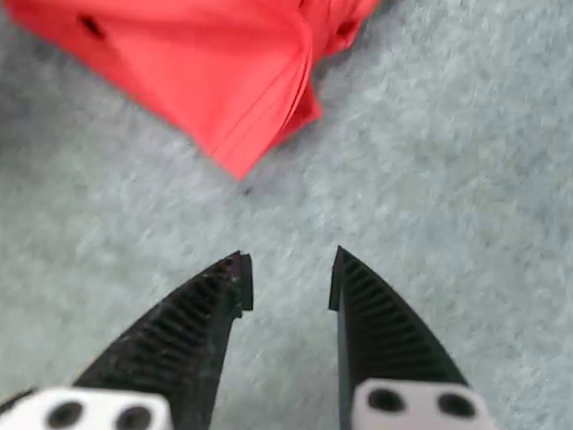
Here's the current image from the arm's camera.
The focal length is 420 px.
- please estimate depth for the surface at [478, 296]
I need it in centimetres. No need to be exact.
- Depth: 26 centimetres.
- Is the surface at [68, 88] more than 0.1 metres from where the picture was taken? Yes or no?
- yes
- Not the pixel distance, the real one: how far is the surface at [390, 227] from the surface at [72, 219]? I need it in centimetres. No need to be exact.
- They're about 18 centimetres apart.
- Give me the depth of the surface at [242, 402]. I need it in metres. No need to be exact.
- It's 0.27 metres away.
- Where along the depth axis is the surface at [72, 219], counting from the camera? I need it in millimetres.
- Depth: 230 millimetres.
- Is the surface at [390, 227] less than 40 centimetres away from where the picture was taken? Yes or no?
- yes
